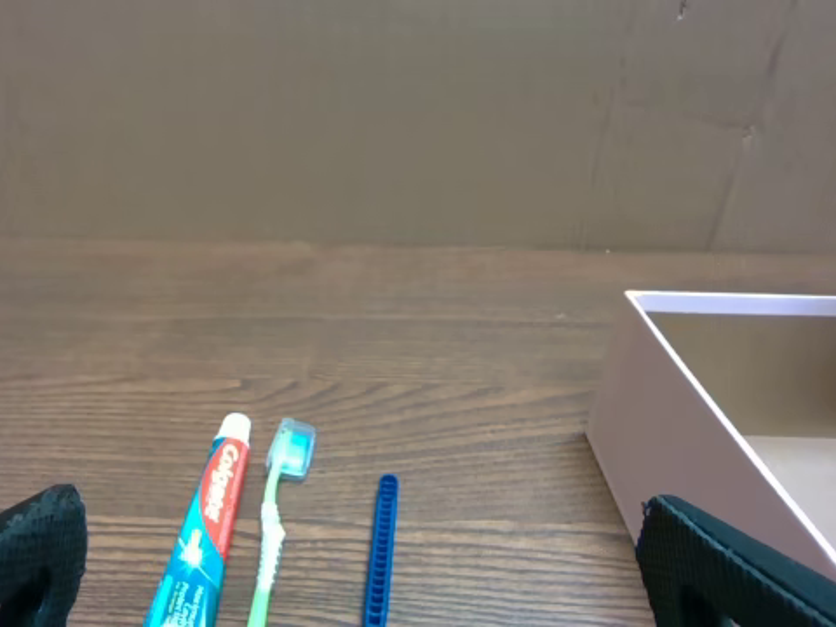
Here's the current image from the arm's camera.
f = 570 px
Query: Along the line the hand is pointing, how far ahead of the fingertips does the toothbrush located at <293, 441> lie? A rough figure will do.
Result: 20 cm
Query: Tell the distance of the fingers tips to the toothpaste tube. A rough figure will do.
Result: 19 cm
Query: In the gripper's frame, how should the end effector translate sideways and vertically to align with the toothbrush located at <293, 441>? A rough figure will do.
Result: left 4 cm; down 14 cm
